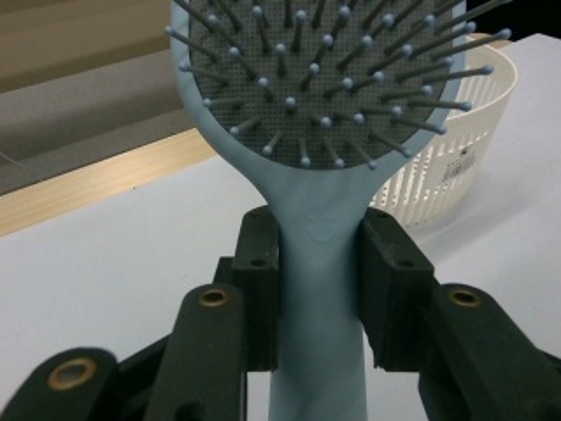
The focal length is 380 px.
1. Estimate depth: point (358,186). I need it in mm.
Point (358,186) sits about 89 mm away.
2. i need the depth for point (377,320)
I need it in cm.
Maybe 8.3 cm.
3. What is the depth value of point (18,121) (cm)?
About 181.4 cm from the camera.
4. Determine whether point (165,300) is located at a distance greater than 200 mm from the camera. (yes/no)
yes
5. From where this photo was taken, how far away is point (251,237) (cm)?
9.0 cm.
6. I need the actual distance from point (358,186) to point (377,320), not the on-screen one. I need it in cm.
Around 3.0 cm, point to point.
